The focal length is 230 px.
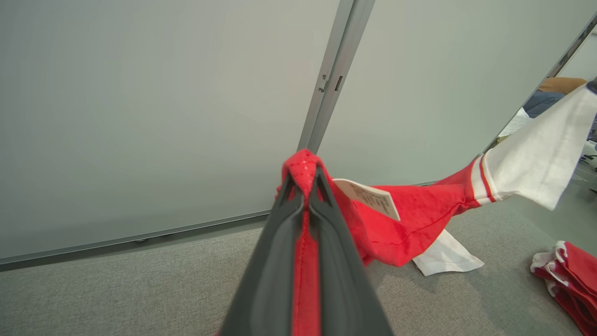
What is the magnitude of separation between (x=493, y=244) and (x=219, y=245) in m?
0.403

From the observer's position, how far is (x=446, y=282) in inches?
10.77

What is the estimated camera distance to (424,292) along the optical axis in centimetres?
25.9

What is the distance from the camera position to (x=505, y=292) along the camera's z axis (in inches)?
11.11

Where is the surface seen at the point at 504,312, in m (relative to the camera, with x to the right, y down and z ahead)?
(0.248, 0.179, 0.260)

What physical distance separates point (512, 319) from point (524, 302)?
43mm

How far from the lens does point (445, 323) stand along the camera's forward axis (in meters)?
0.235

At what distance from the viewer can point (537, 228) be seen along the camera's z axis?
1.332 ft

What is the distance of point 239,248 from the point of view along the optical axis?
0.273m

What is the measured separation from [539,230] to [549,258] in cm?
13.9

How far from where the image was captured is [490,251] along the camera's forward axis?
1.085 feet

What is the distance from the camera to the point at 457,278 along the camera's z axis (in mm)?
281

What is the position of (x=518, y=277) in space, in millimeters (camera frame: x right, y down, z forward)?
(311, 162, 305)

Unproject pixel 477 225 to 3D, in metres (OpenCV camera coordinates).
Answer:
(0.296, 0.104, 0.369)

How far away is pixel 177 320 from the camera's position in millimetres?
197

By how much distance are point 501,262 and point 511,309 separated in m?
0.074
